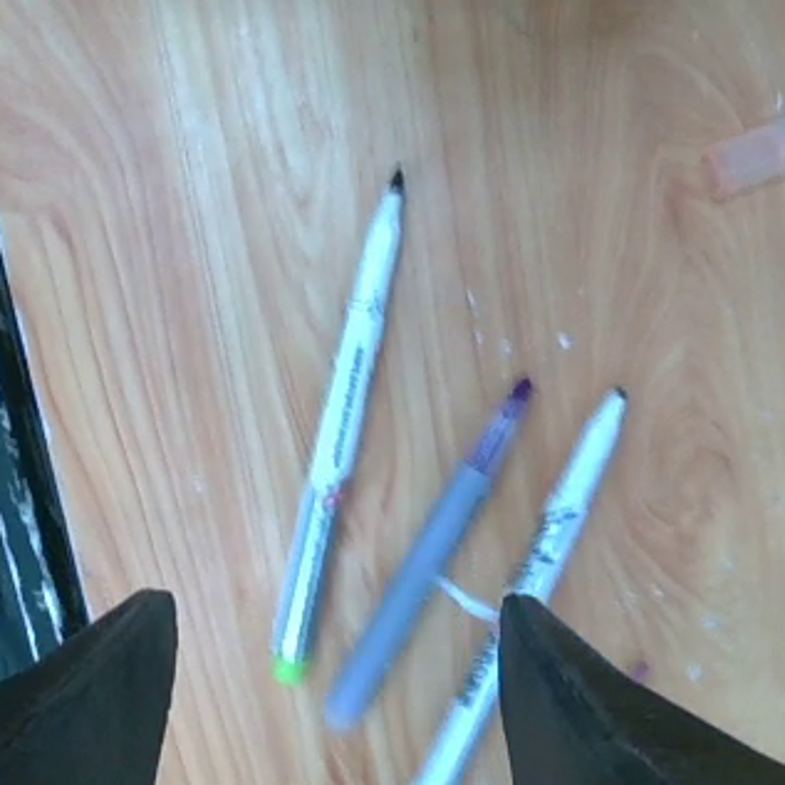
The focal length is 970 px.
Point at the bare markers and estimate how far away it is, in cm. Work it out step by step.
Pixel: (342, 424)
Edge pixels: (282, 681), (397, 174)
Size in the image = √((397 − 282)² + (681 − 174)²) = 520 px
True size ≈ 13.4 cm
Depth = focal length × true size ÷ size in the image = 970 × 13.4 ÷ 520 = 25.0 cm
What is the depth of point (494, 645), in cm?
25.2
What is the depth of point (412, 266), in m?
0.244
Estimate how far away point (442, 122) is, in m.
0.238
